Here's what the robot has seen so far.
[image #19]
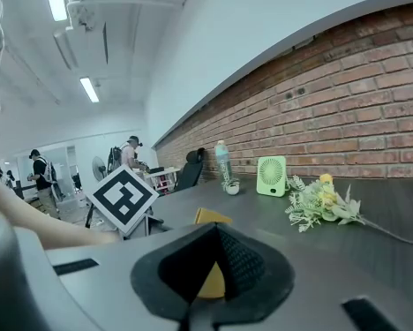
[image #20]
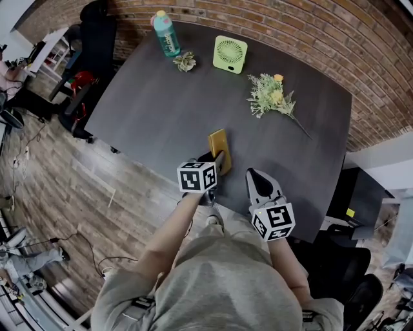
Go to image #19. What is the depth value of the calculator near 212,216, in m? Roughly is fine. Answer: 0.2
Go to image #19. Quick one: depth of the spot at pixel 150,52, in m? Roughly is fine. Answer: 2.1
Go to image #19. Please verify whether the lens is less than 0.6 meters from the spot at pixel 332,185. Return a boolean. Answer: true
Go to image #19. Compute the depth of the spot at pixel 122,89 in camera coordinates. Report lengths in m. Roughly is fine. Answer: 3.2
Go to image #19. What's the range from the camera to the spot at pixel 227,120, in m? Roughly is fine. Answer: 1.1
